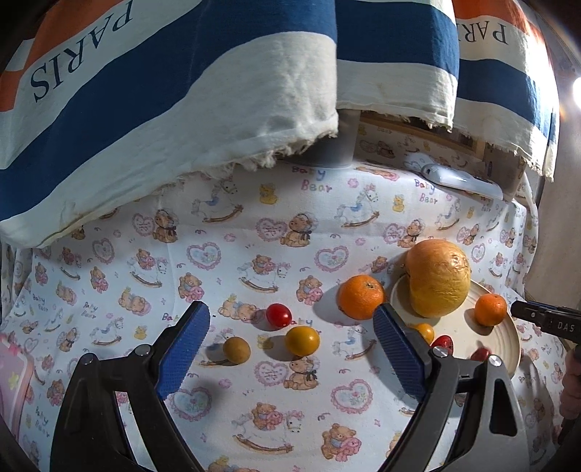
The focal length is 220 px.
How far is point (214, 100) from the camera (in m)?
0.07
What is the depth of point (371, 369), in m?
0.17
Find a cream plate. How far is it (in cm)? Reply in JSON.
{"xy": [468, 330], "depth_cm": 18.9}
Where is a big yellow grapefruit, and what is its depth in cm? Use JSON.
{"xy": [439, 277], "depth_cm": 17.6}
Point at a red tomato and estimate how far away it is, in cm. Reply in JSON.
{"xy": [279, 314], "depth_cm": 20.6}
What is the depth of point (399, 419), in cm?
12.1
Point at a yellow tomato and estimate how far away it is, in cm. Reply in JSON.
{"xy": [302, 340], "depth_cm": 17.4}
